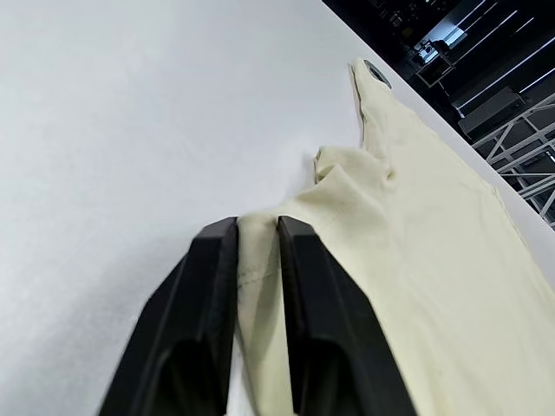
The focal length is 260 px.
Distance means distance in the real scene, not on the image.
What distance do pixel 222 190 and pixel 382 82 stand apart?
1.161 ft

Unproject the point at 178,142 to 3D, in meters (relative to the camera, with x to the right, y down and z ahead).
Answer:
(-0.043, -0.034, 0.116)

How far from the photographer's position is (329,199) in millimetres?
140

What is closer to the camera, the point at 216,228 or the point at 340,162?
the point at 216,228

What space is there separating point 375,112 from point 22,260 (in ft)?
1.01

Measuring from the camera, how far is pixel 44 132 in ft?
0.30

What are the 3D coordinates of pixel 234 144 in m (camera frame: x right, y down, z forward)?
(-0.021, -0.039, 0.135)

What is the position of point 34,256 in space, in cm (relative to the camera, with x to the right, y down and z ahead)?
(-6.9, 1.1, 7.4)

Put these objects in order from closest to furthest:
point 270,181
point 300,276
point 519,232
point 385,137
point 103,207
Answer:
1. point 300,276
2. point 103,207
3. point 270,181
4. point 385,137
5. point 519,232

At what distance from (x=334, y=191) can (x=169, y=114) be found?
89 mm

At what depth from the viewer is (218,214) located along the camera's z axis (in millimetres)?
104

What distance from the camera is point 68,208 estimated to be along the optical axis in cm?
8.4

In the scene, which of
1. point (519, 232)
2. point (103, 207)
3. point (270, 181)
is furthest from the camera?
point (519, 232)

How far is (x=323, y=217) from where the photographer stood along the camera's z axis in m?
0.14

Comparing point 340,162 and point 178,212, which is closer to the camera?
point 178,212

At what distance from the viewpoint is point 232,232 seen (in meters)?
0.09

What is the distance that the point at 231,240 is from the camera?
82 mm

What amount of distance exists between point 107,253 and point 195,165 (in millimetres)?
49

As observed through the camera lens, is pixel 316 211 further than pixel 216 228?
Yes

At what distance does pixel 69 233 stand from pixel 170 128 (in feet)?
0.20

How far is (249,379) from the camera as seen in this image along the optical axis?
8.5cm

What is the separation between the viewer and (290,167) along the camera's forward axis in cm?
15.0
